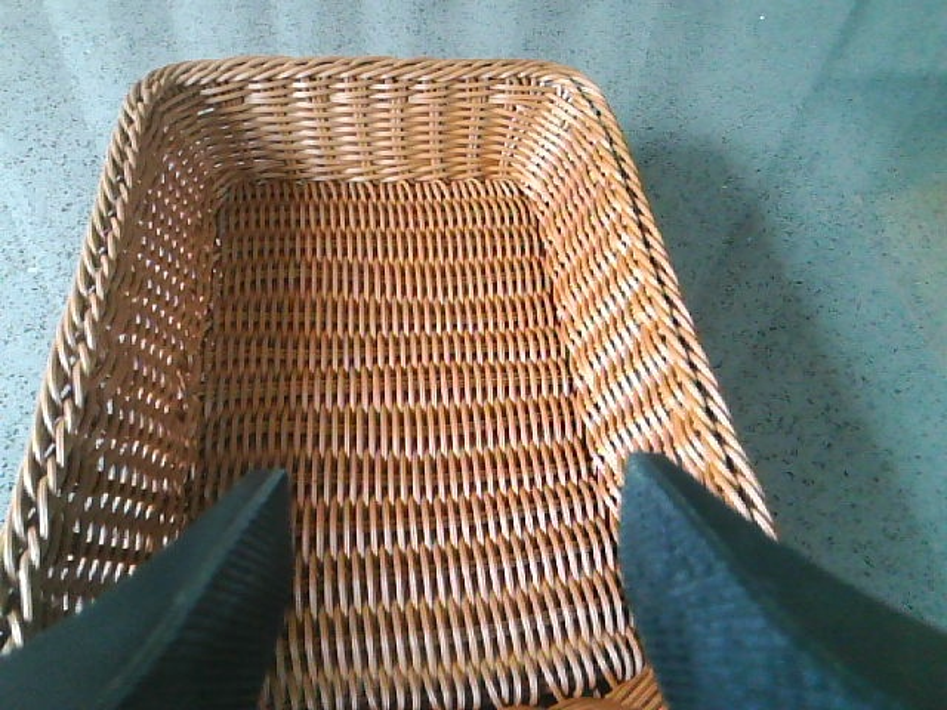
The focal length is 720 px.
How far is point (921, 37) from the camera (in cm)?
57.2
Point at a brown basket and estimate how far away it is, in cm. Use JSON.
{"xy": [372, 89], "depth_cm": 39.0}
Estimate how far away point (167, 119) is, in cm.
36.9
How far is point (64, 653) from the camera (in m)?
0.067
